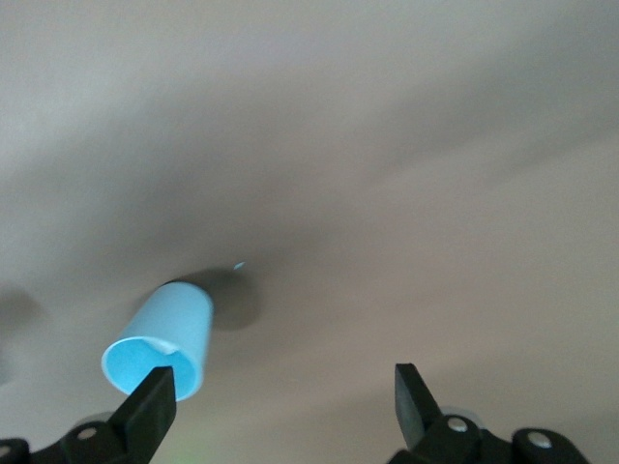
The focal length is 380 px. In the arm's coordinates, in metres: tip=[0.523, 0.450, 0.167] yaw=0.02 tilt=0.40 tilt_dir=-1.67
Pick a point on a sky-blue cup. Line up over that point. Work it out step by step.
Sky-blue cup: pixel (168, 333)
Spot straight below the gripper: (306, 206)
Gap right in the image ≈ -0.094 m
Gap up in the image ≈ -0.057 m
Image right, in the arm's axes = (cos(yaw), sin(yaw)) = (cos(0.02), sin(0.02)) = (1.000, 0.020)
Image up, in the arm's axes = (-sin(yaw), cos(yaw)) = (-0.020, 1.000)
Move = gap right × image right + gap up × image up = -0.094 × (1.000, 0.020) + (-0.057) × (-0.020, 1.000) = (-0.093, -0.059) m
New position = tip + move = (0.523, 0.450) + (-0.093, -0.059) = (0.430, 0.391) m
Length of the move = √((-0.093)² + (-0.059)²) = 0.110 m
Lined up before moving (within 0.02 m)? 0.110 ≥ 0.02, so no
